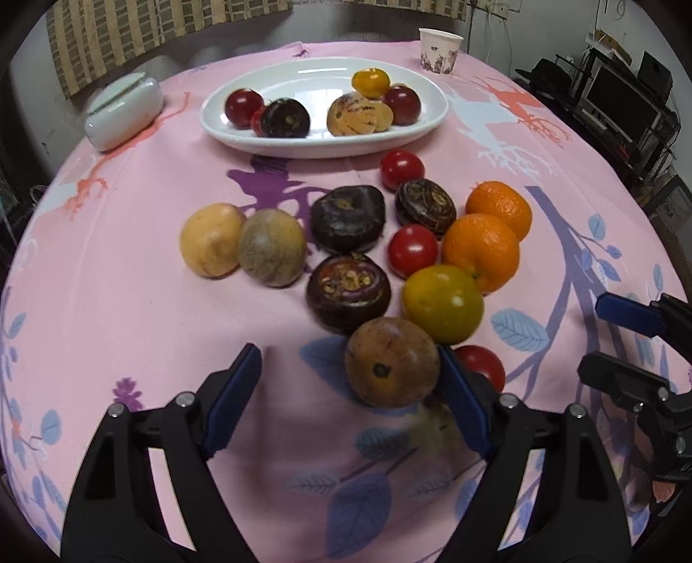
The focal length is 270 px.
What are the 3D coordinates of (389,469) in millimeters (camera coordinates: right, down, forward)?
(21, 92, 100)

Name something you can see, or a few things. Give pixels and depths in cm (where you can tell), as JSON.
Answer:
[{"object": "red tomato", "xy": [480, 368]}, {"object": "white oval plate", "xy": [329, 150], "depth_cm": 17.0}, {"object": "brown round fruit", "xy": [392, 362], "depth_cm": 9.7}, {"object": "yellow-green fruit", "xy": [443, 303], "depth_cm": 10.8}, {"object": "paper cup", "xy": [439, 50]}, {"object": "white lidded jar", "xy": [123, 108]}]

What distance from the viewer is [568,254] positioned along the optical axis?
0.16m

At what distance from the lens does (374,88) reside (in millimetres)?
237

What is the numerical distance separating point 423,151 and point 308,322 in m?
0.18

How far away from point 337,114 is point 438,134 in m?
0.11

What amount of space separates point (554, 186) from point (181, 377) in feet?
1.15

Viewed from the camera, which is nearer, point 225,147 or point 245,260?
point 245,260

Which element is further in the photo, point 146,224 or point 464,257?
point 146,224

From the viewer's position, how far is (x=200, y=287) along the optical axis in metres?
0.14

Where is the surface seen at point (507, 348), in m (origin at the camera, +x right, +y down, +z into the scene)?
(0.094, 0.042, 0.129)

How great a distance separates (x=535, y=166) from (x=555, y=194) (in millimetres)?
42

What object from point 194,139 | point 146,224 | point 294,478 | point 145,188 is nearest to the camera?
point 294,478

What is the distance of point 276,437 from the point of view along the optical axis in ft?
0.35

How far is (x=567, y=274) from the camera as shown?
0.15 m

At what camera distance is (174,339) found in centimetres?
12.8

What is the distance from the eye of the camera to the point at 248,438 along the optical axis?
106mm

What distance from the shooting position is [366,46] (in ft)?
1.29
